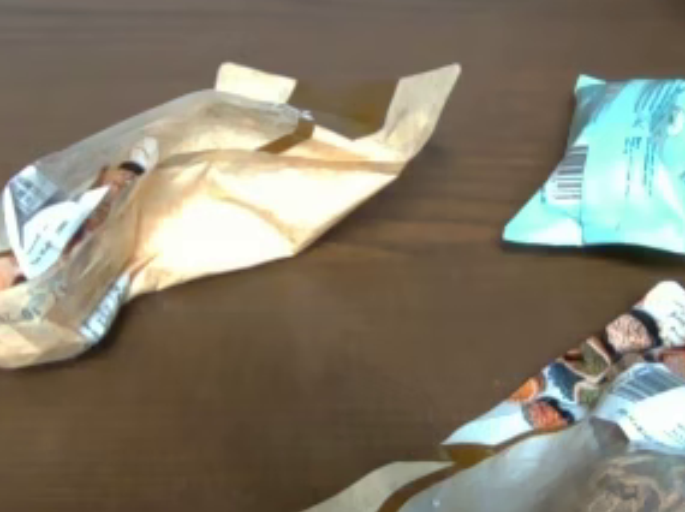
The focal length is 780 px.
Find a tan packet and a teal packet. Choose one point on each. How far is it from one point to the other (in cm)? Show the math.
Tan packet: at (195, 193), depth ≈ 28.8 cm
Teal packet: at (654, 126), depth ≈ 30.4 cm
Gap across the image ≈ 17.8 cm
Depth gap = 30.4 − 28.8 = 1.6 cm
Distance = √(gap across the image² + depth gap²) = √(17.8² + 1.6²) = 17.9 cm
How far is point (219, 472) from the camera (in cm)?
25.1
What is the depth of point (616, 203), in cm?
28.7
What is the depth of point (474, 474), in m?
0.244
